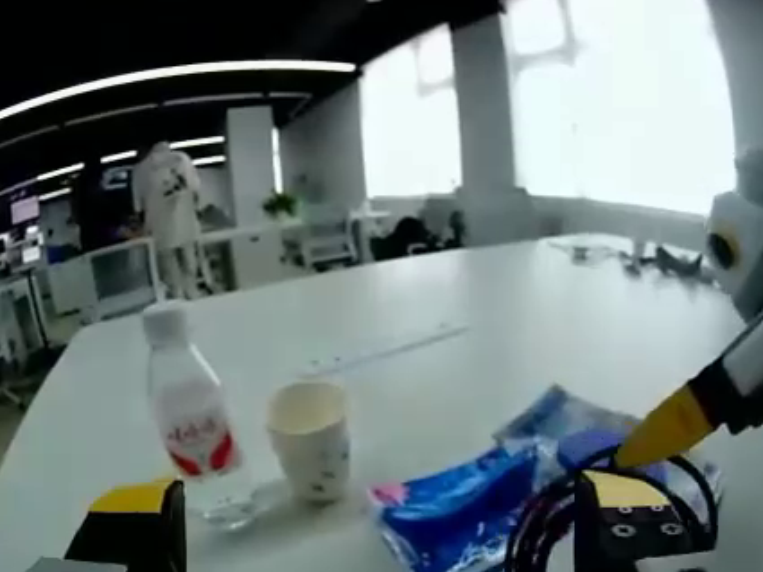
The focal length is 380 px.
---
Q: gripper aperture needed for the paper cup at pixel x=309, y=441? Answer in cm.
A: Roughly 6.0 cm
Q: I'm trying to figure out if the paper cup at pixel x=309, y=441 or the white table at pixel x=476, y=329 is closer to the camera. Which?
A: The paper cup
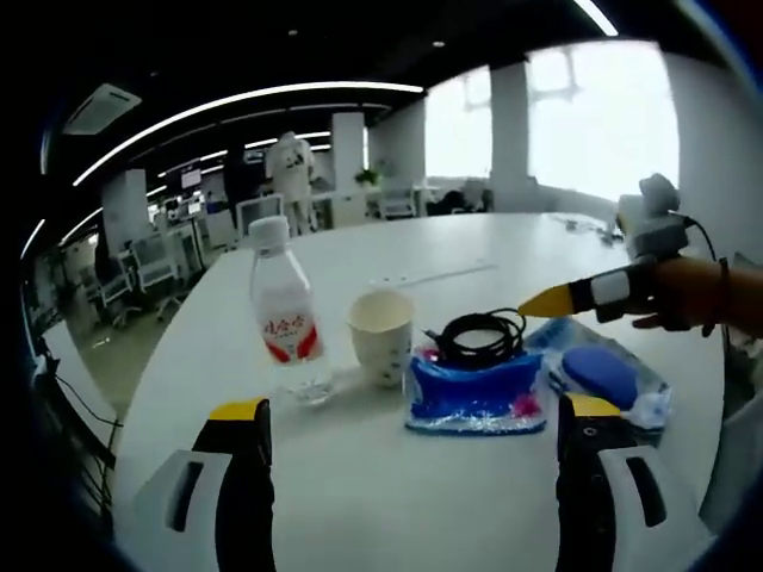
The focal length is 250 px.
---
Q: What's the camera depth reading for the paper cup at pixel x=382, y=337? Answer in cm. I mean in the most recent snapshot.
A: Roughly 20.8 cm
